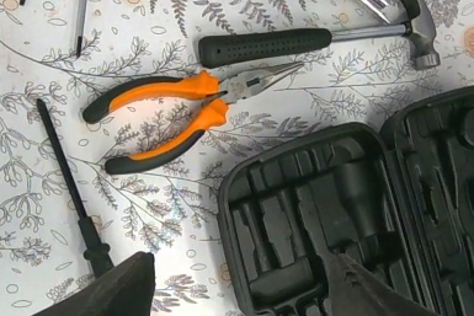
[request] For a narrow frame that holds only half the photo, left or right, which half should go in so the part of the open black tool case at (432, 207) is excluded?
[reply] left
[request] If you swept your gaze across the photo from one side edge to the other, which edge, left or right, should you start from to reach the black-handled hammer at (321, 38) as late as possible?
[reply] left
[request] Turning the photo 90 degrees so its left edge becomes the bottom, would the black-handled hammer at (321, 38) be above or below the gripper?
[reply] above
